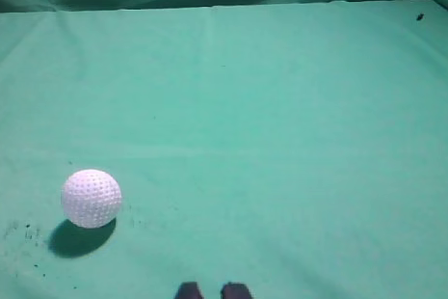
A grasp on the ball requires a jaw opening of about thirty-nine millimetres.
